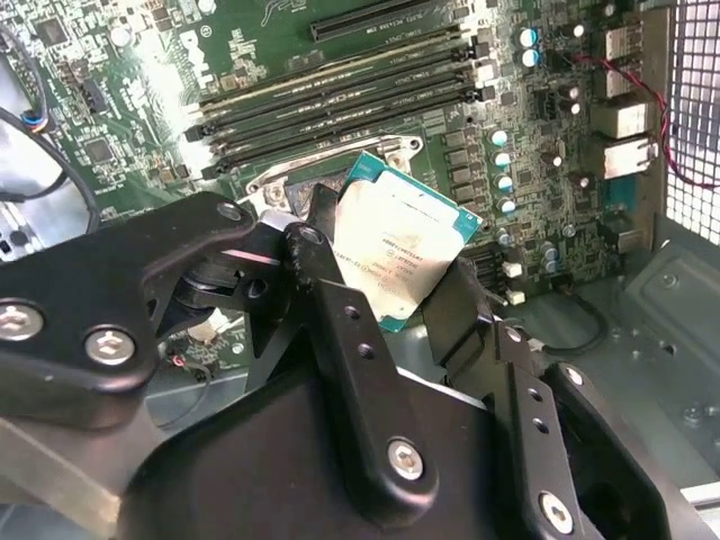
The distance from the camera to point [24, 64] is 0.223 m.
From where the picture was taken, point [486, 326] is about 0.127 m away.
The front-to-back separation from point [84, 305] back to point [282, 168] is 0.184 m.
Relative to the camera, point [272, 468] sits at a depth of 0.062 m.
